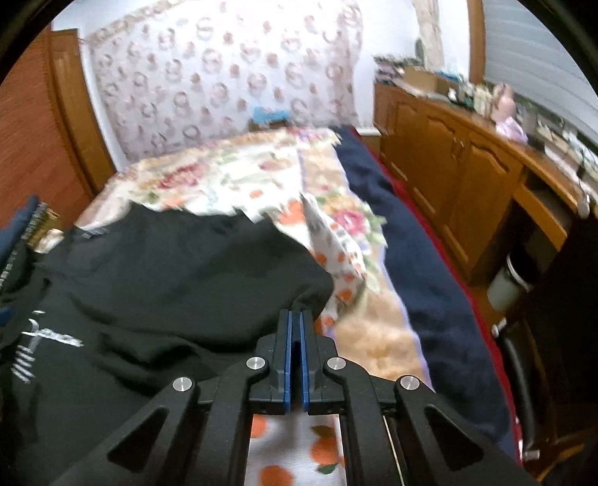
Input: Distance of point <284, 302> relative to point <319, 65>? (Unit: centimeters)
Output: 188.0 centimeters
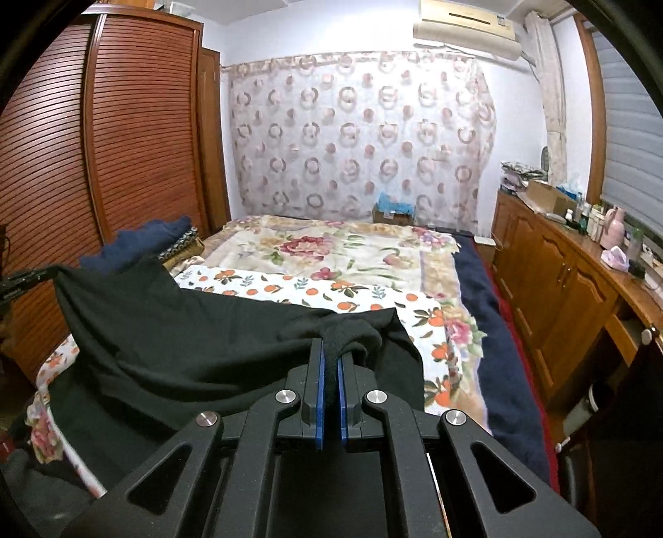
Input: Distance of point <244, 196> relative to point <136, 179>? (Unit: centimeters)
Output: 146.0 centimeters
